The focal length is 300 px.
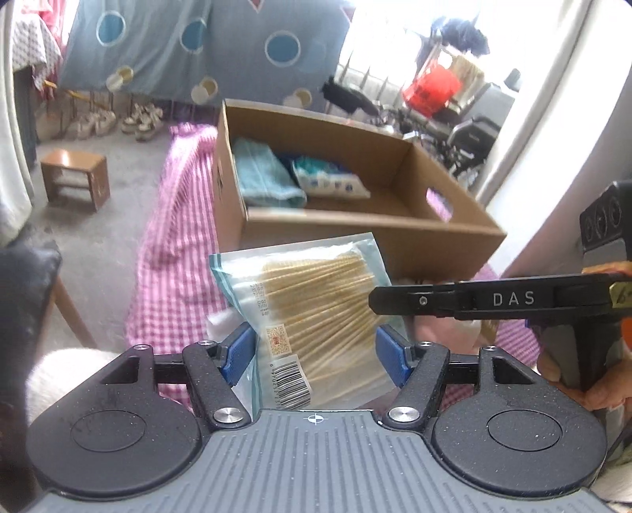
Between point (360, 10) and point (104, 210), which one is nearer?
point (104, 210)

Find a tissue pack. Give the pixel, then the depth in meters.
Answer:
(332, 184), 0.421 meters

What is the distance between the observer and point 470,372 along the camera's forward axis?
82mm

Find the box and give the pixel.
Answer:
[356,233]

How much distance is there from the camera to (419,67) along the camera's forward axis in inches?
60.93

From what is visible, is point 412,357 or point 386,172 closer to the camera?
point 412,357

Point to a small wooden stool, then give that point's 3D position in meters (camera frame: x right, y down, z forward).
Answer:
[75, 178], at (-0.886, -0.301, 0.788)

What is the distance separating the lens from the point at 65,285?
625 mm

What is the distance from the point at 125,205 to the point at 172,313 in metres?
0.934

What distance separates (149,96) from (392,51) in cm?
149.8

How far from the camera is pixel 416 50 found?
58.33 inches

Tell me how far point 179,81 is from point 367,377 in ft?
5.823

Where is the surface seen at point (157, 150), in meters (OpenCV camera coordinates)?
(-0.795, -0.548, 1.256)

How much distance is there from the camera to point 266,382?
0.131m

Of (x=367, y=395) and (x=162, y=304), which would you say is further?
(x=162, y=304)

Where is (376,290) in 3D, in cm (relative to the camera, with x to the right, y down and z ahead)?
(3.4, 1.8, 16.9)

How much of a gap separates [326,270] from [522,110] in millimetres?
1228

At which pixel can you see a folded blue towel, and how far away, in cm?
[265, 178], 36.5 cm

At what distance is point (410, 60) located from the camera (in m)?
1.541

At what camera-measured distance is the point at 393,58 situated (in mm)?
1526

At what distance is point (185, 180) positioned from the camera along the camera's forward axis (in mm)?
352

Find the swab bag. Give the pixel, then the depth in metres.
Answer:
[316, 300], 0.156 metres

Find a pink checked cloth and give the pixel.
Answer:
(174,276)
